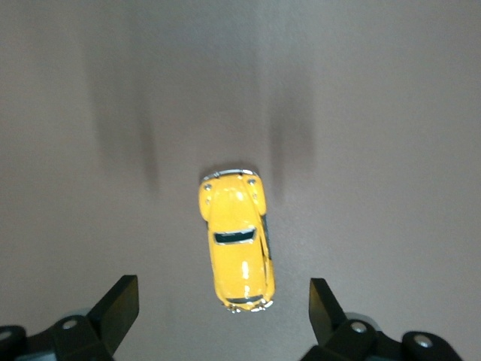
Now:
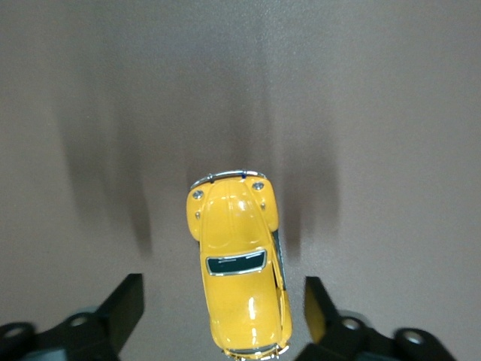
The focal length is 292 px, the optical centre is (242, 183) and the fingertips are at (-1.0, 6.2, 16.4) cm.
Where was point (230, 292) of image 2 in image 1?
[229, 257]
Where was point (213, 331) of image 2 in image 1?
[216, 286]
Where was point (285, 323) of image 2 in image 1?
[269, 283]
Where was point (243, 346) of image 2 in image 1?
[238, 296]
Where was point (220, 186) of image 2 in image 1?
[224, 181]
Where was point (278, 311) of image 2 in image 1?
[264, 273]
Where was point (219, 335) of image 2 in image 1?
[222, 290]
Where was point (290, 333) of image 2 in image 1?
[273, 291]
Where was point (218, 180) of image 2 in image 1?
[222, 177]
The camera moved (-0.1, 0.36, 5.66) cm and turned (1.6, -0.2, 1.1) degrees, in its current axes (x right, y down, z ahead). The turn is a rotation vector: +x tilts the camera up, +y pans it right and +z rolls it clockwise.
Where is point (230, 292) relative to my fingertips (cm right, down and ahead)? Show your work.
Match in image 1: (229, 257)
Lens distortion: small
Without the rotation = (229, 257) rotated by (-1.6, 0.2, -1.1) degrees = (231, 266)
Parallax in y = 266 − 292 = -26 px
Pixels from centre = 266 − 183 = 83 px
Depth = (focal length × move down − pixels from centre × move ahead) / parallax = (292 × 0.36 − 83 × 5.66) / (-26) = (105.12 − 469.78) / (-26) = -364.66 / (-26) = 14.0 cm
Right of the camera = (x − centre x) × depth / focal length = (230 − 242) × 14.0 / 292 = -0.6 cm
Down from the camera = (y − centre y) × depth / focal length = (292 − 183) × 14.0 / 292 = 5.2 cm
From the fingertips = (right, down, depth) − fingertips = (-0.6, 5.2, 14.0) − (-1.0, 6.2, 16.4) = (0.4, -1.0, -2.4) cm
Between the fingers? maybe
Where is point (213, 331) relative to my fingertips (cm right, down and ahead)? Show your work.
Match in image 1: (216, 286)
Lens distortion: small
Without the rotation = (216, 286) rotated by (-1.6, 0.2, -1.1) degrees = (219, 296)
Parallax in y = 296 − 331 = -35 px
Pixels from centre = 296 − 183 = 113 px
Depth = (focal length × move down − pixels from centre × move ahead) / parallax = (292 × 0.36 − 113 × 5.66) / (-35) = (105.12 − 639.58) / (-35) = -534.46 / (-35) = 15.3 cm
Right of the camera = (x − centre x) × depth / focal length = (213 − 242) × 15.3 / 292 = -1.5 cm
Down from the camera = (y − centre y) × depth / focal length = (331 − 183) × 15.3 / 292 = 7.8 cm
From the fingertips = (right, down, depth) − fingertips = (-1.5, 7.8, 15.3) − (-1.0, 6.2, 16.4) = (-0.5, 1.6, -1.1) cm
Between the fingers? maybe
